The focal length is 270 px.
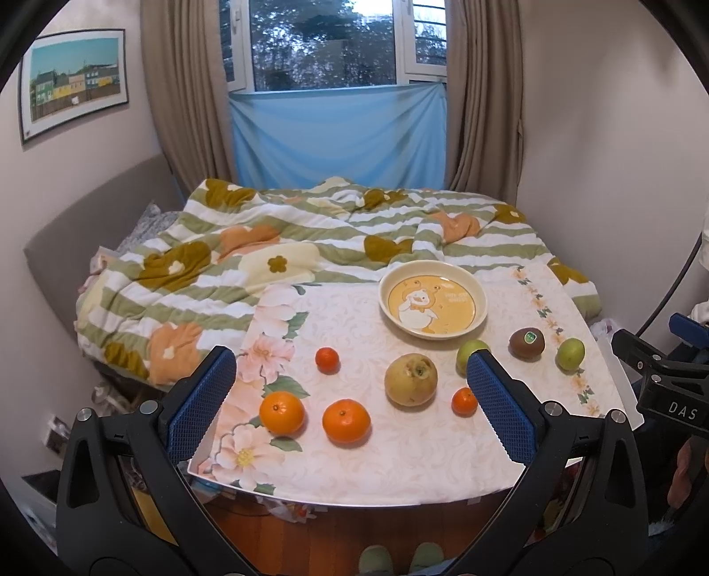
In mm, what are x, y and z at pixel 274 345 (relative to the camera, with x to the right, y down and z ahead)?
(-130, 124, 432)

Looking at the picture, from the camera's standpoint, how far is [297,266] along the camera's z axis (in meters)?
0.895

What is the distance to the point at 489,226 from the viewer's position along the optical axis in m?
1.075

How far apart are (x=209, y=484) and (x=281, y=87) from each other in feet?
5.781

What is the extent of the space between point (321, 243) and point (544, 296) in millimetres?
720

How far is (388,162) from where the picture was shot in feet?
5.216

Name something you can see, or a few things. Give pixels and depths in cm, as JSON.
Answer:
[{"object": "yellow-brown pear", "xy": [410, 379], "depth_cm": 31.1}, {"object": "kiwi", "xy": [527, 342], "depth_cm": 35.5}, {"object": "striped flowered quilt", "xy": [275, 247], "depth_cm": 93.5}, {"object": "cream plate", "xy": [433, 305], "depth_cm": 48.2}]

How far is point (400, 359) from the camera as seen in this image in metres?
0.338

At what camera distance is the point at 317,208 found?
1.128m

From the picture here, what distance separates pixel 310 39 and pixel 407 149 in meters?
0.923

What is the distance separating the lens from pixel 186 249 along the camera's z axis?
937mm

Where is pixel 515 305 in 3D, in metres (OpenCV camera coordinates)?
(0.321, 0.068, 0.469)

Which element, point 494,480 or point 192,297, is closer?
point 494,480

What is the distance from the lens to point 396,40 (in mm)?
1137

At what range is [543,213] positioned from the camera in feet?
3.690

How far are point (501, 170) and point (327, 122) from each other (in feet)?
3.561

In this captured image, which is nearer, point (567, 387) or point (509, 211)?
point (567, 387)

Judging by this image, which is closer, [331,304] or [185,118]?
[331,304]
